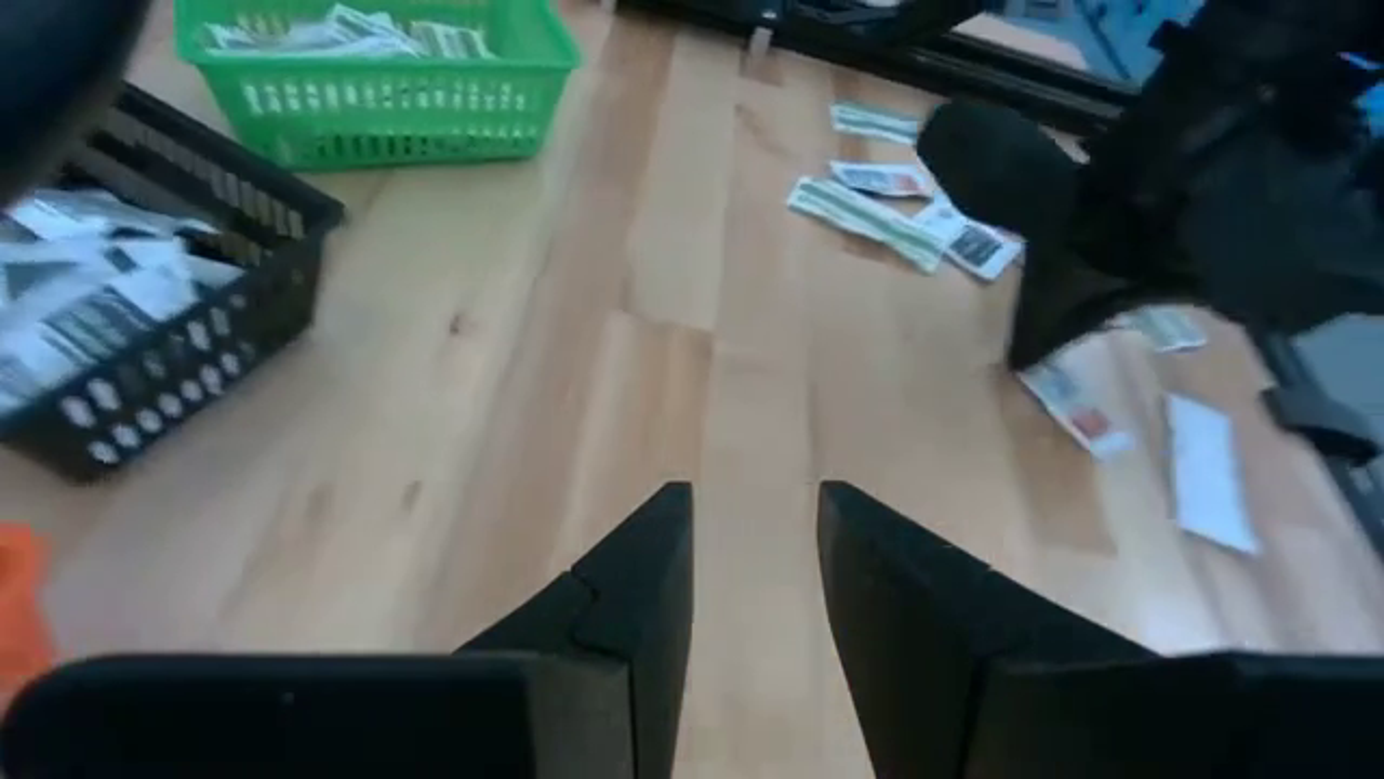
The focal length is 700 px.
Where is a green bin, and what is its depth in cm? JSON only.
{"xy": [325, 111], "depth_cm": 28.8}
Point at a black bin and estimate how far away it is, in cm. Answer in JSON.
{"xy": [176, 169], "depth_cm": 24.6}
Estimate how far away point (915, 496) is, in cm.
28.0
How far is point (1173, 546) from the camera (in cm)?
29.5
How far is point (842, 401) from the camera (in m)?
0.303
